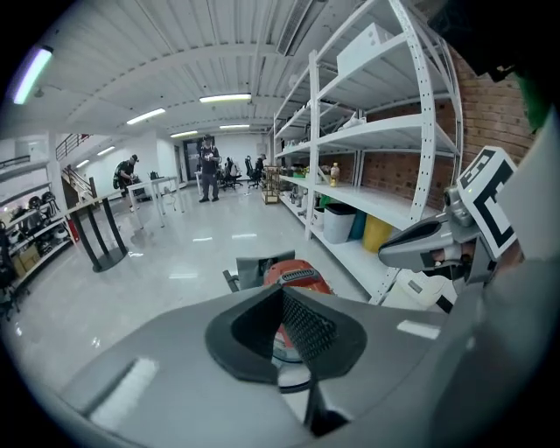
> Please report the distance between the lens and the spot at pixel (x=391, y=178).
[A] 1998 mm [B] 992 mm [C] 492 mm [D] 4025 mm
B
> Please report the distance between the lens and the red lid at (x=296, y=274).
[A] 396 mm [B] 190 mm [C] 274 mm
A
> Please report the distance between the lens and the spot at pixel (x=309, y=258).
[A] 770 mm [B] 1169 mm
B
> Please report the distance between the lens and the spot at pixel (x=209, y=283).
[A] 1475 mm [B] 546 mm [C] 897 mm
C
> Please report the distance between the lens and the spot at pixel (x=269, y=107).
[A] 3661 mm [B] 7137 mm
A
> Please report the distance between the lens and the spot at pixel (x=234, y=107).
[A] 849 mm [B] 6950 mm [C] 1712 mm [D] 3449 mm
D
